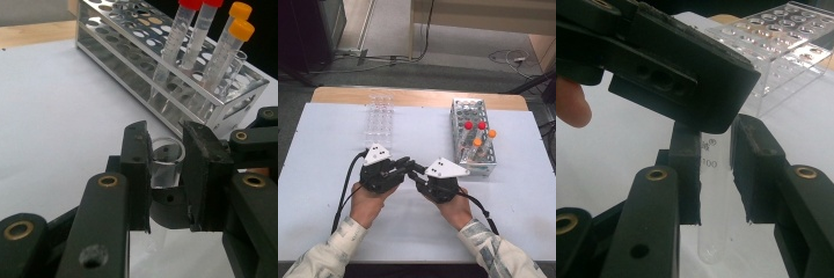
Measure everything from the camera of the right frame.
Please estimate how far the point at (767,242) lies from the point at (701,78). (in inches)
Approx. 5.1 in

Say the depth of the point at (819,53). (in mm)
Approx. 294 mm

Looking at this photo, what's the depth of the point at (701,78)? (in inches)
Approx. 3.7 in

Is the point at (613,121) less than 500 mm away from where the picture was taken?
Yes

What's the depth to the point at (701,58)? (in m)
Approx. 0.089 m

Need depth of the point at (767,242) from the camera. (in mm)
Approx. 170 mm

